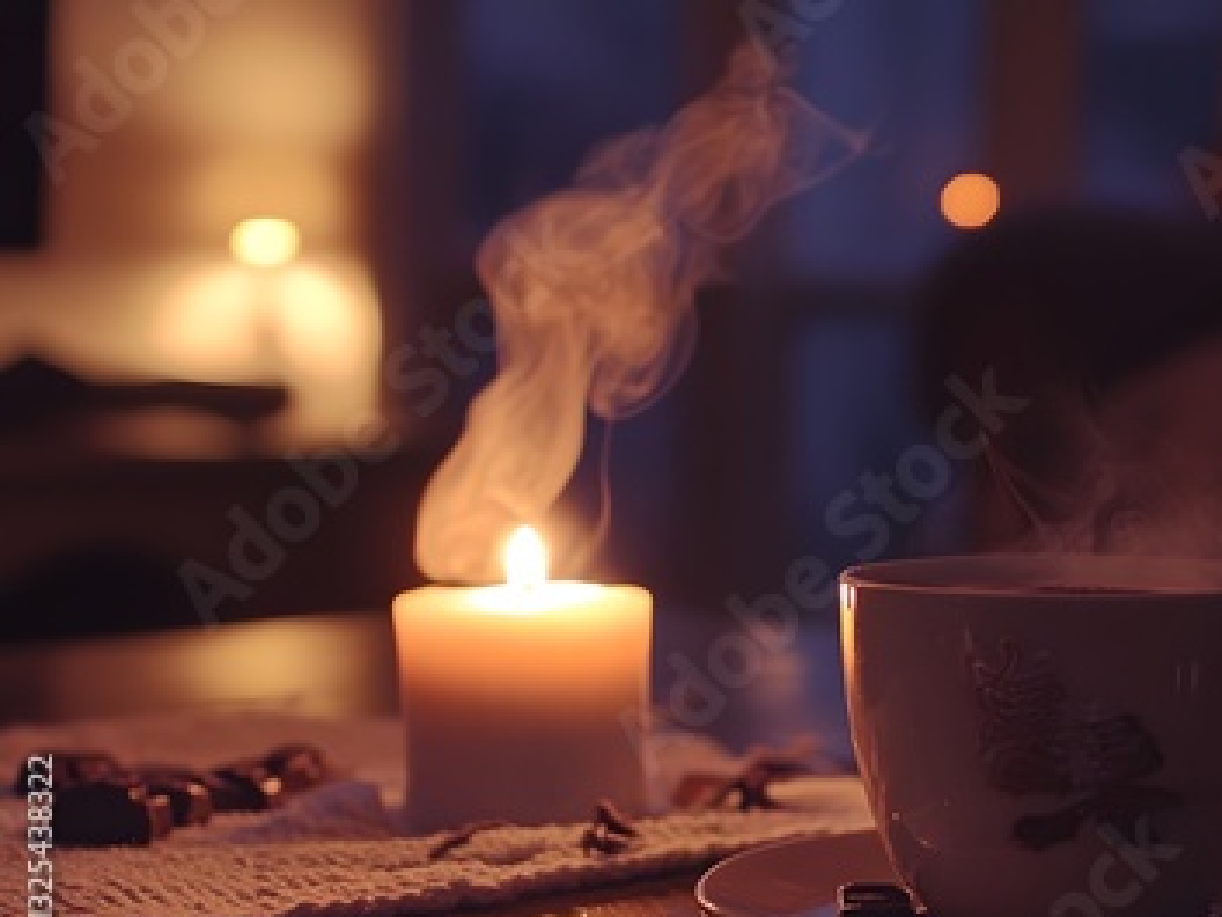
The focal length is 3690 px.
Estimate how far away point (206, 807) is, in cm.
91.5
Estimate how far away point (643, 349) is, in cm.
102.9
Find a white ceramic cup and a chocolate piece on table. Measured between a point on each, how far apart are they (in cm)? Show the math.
White ceramic cup: at (1098, 731), depth ≈ 74.6 cm
Chocolate piece on table: at (109, 814), depth ≈ 87.9 cm
Gap in the image plane ≈ 22.9 cm
Depth gap = 87.9 - 74.6 = 13.3 cm
Distance = √(gap in the image plane² + depth gap²) = √(22.9² + 13.3²) = 26.5 cm
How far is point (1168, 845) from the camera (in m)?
0.75
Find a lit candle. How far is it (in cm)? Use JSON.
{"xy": [522, 696], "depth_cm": 90.9}
